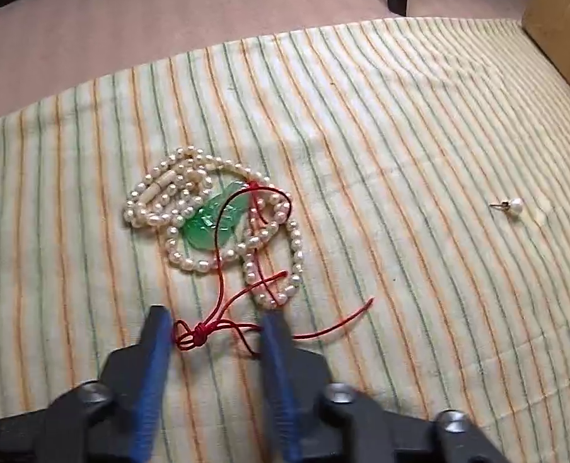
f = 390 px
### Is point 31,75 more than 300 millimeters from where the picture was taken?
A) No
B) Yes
A

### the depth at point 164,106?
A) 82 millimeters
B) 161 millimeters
B

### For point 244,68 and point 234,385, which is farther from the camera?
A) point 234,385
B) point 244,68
B

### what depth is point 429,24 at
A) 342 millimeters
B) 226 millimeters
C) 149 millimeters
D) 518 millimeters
B

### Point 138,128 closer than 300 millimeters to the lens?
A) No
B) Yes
B

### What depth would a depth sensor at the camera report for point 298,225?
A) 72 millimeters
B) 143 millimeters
B

